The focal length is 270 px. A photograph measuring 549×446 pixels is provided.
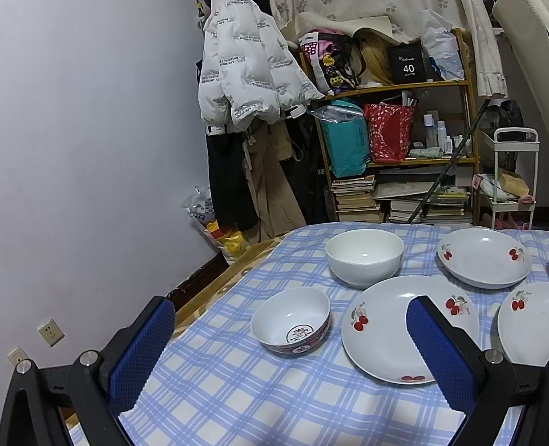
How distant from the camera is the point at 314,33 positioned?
916 millimetres

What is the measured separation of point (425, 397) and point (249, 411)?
0.20 meters

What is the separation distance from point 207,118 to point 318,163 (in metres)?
0.56

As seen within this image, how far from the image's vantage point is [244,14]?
2.741 feet

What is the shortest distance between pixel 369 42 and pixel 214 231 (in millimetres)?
1067

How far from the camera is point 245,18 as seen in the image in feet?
2.73

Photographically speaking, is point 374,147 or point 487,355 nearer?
point 487,355

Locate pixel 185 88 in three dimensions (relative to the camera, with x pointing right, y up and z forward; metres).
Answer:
(-0.455, 0.668, 1.207)

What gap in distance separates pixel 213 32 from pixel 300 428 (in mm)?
1174

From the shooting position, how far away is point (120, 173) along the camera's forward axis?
1.00 metres

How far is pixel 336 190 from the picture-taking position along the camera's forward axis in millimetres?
1187

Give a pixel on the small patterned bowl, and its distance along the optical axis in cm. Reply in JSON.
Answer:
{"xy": [292, 327], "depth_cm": 38.6}

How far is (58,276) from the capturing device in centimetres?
79.1

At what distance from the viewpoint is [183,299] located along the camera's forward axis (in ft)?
4.09

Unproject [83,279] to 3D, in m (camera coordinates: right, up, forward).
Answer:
(-0.757, -0.223, 0.880)

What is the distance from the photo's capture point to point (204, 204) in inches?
48.10

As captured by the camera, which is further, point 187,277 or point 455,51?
point 187,277

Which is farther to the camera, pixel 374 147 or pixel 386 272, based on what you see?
pixel 374 147
